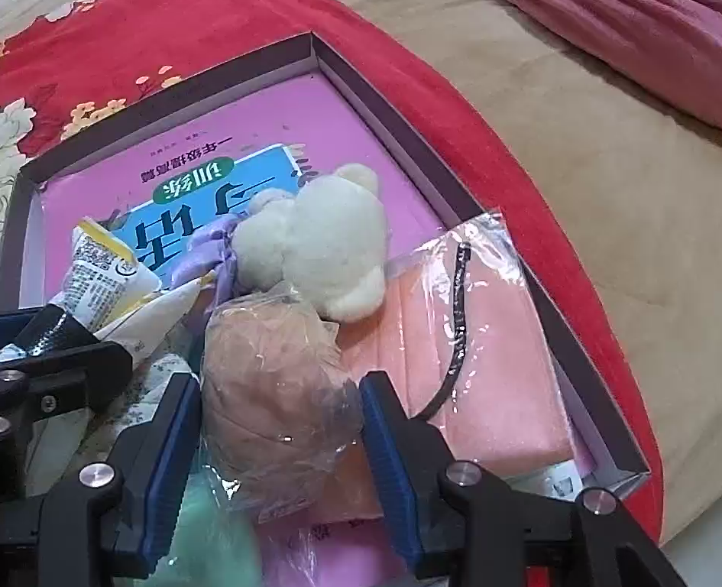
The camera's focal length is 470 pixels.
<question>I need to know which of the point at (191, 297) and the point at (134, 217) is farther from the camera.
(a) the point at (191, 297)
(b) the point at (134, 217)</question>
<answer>(b) the point at (134, 217)</answer>
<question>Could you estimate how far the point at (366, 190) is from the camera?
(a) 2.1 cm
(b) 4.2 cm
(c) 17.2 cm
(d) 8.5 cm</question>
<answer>(c) 17.2 cm</answer>
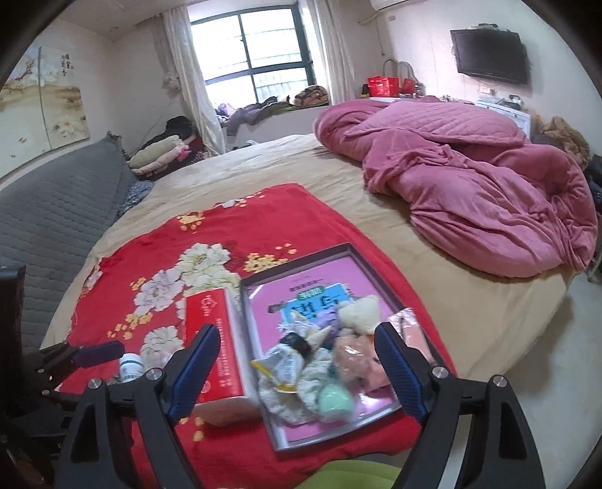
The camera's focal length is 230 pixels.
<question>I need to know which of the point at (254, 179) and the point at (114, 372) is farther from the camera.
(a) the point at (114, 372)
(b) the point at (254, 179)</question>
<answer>(b) the point at (254, 179)</answer>
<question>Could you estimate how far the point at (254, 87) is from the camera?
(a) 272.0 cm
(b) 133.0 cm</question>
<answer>(a) 272.0 cm</answer>
